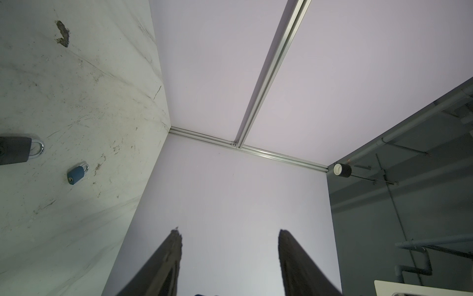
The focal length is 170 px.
**Please report the left/right offset of the small blue padlock from the gripper.**
11.6 inches left

**Where along the depth axis is the small blue padlock, counting from the camera?**
12.5 inches

